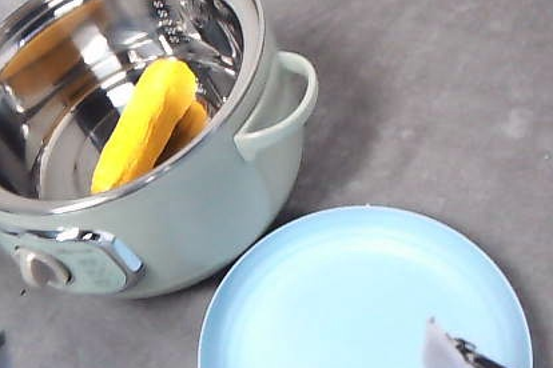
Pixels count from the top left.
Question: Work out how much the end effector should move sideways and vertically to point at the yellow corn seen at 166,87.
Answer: Left: 4 cm / up: 1 cm

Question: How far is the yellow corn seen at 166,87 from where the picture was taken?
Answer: 46 cm

